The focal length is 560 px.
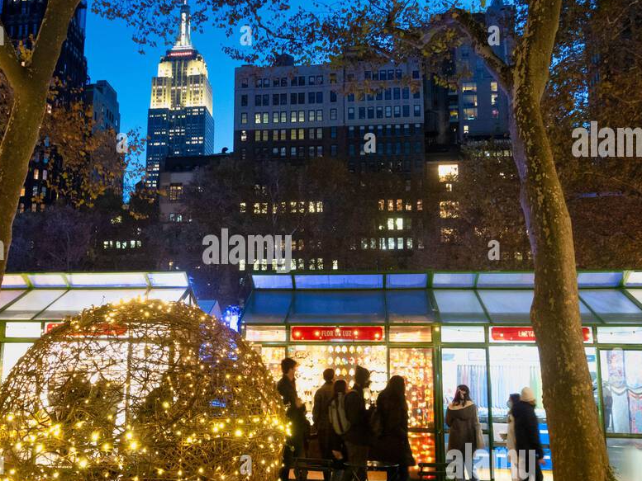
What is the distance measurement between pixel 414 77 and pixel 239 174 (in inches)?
1166

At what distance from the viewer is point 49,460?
11.8 feet

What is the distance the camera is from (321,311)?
1214cm

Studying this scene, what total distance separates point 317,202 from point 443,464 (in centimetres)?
3386

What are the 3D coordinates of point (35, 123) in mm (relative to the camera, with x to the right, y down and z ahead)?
(-4308, -1780, 8181)

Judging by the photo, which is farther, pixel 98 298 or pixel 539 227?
pixel 98 298

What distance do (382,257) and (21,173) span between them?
1582 inches

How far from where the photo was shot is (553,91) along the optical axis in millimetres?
15935

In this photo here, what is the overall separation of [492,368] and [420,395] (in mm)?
1593

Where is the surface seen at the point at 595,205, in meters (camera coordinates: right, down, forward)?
(9.72, -1.15, 21.86)

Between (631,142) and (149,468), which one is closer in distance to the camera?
(149,468)

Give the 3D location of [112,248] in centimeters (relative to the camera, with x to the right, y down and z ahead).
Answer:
(-1756, 67, 4560)

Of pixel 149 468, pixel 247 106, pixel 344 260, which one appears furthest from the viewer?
pixel 247 106

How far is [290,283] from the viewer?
13198 millimetres

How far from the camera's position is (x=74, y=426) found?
11.7 feet

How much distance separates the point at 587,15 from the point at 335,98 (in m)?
70.8

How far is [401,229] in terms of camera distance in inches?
2934

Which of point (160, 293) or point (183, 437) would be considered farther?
point (160, 293)

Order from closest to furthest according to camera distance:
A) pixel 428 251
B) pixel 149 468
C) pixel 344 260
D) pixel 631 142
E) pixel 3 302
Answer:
pixel 149 468
pixel 3 302
pixel 631 142
pixel 344 260
pixel 428 251

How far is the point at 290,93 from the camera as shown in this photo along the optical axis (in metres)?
80.8

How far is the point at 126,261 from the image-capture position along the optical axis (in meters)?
43.8

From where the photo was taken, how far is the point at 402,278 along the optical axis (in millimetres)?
12991

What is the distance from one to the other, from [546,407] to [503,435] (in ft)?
13.6
